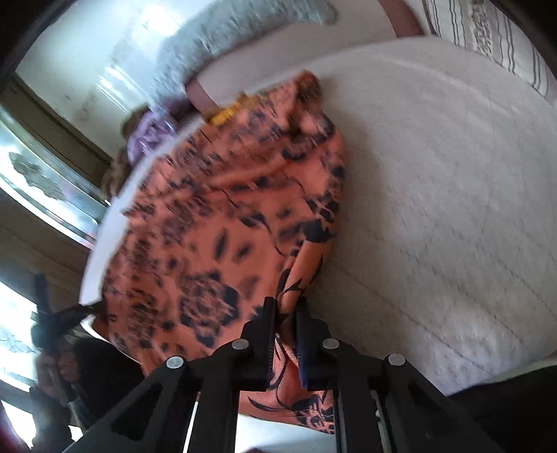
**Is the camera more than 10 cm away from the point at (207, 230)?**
yep

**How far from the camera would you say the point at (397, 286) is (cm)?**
I'd estimate 12.4 cm.

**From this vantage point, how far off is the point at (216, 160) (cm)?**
Somewhere near 29.4 cm.

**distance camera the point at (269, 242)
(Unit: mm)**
I'd estimate 185 mm.

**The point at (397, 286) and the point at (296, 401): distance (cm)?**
Roughly 9.5 cm.

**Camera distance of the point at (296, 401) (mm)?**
It's roughly 102 mm from the lens.

